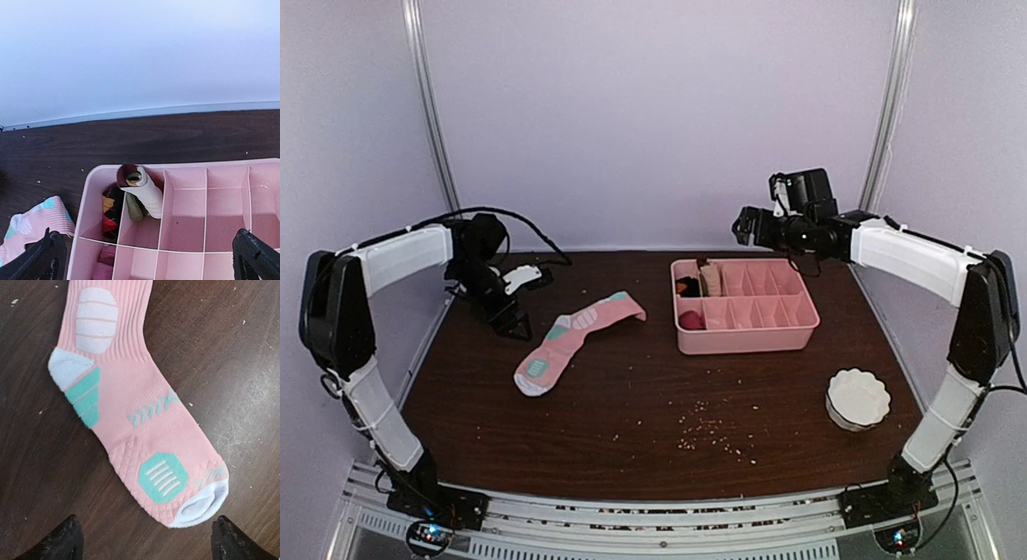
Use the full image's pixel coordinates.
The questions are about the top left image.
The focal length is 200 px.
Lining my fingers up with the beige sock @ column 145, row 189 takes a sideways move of 0.2 cm to the left.
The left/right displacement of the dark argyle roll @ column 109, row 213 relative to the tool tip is 6.2 cm to the left.
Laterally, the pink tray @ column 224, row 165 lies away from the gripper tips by 10.3 cm to the right.
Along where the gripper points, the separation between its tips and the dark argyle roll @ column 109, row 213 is 17.0 cm.
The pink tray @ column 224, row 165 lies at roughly 24.7 cm from the camera.
